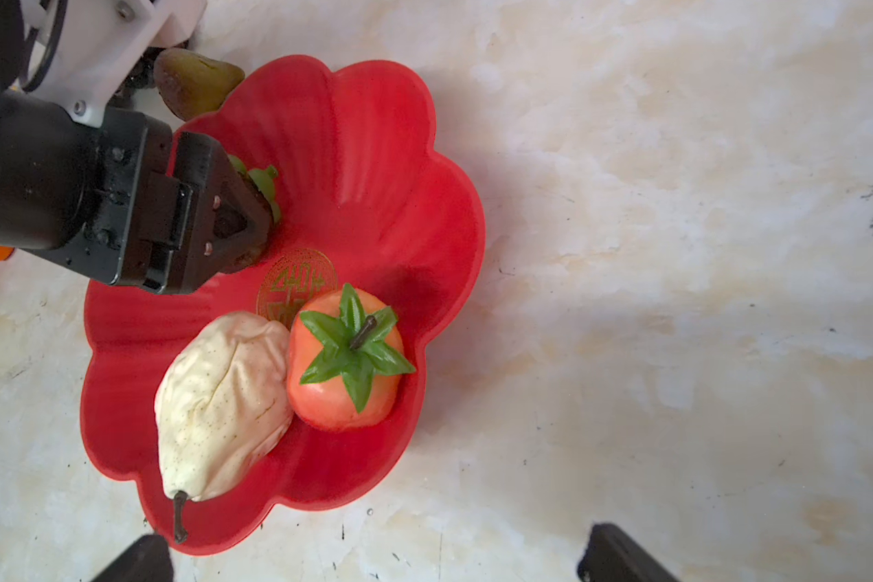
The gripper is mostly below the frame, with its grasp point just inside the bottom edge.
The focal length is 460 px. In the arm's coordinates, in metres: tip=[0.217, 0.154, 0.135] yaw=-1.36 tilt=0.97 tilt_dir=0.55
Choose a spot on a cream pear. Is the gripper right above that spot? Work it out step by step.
Cream pear: at (222, 404)
Spot straight below the gripper: (512, 540)
Error right in the picture: about -0.110 m
Error up in the picture: about 0.051 m
Picture right, in the arm's axes = (cos(yaw), sin(yaw)) = (cos(-1.36), sin(-1.36)) = (0.209, -0.978)
Picture up, in the arm's axes = (-sin(yaw), cos(yaw)) = (0.978, 0.209)
Move = error right * picture right + error up * picture up = -0.110 * (0.209, -0.978) + 0.051 * (0.978, 0.209) = (0.027, 0.118) m
New position = tip + move = (0.217, 0.154) + (0.027, 0.118) = (0.244, 0.272) m
Distance to move = sqrt(0.027^2 + 0.118^2) = 0.121 m
Lined up (within 0.02 m)? 0.121 >= 0.02, so no
